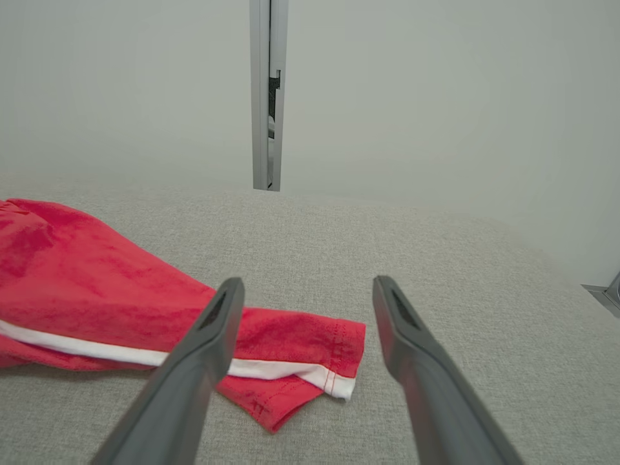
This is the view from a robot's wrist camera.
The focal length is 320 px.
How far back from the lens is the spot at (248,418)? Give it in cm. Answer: 18
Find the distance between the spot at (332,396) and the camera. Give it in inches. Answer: 8
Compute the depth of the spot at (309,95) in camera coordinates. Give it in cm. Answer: 55
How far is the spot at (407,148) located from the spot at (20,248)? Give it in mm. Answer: 557
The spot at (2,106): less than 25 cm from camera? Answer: no
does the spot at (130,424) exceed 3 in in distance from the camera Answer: no
